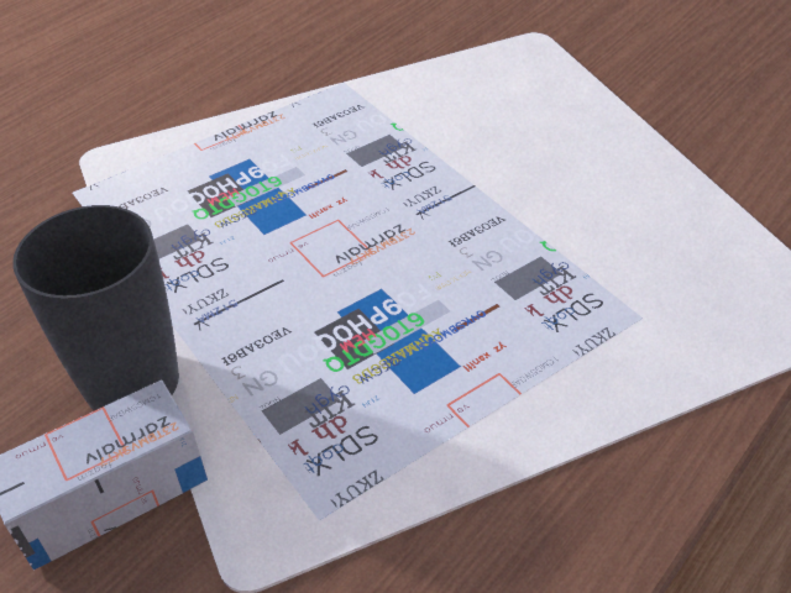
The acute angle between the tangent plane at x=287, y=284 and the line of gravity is 90°.
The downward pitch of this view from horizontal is 46°.
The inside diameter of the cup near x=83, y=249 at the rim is 5.8 cm.
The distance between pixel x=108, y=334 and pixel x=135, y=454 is 5.5 cm.
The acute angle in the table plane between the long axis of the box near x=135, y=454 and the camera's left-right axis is 33°.
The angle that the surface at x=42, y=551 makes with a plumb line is 0°.
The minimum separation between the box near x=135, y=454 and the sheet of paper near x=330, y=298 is 2.9 cm.
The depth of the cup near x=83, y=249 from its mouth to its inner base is 9.1 cm.
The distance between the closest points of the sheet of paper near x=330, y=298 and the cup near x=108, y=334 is 1.1 cm.
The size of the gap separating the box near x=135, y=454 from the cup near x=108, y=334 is 1.3 cm.
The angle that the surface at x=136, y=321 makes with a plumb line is 2°.
